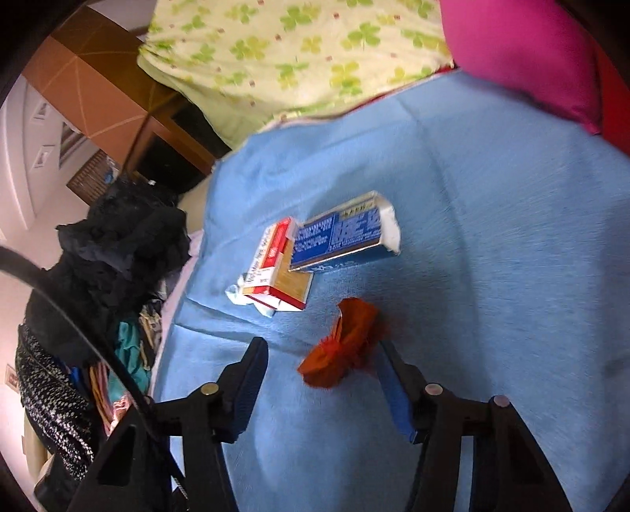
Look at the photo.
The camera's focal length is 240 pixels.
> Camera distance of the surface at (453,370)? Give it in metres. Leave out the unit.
0.118
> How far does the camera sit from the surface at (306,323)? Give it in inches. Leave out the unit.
8.6
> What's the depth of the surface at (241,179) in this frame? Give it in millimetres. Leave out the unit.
493
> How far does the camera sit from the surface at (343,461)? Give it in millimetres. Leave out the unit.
128
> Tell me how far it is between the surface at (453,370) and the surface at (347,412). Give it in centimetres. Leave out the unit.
7.6
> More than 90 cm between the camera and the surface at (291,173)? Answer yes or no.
No.
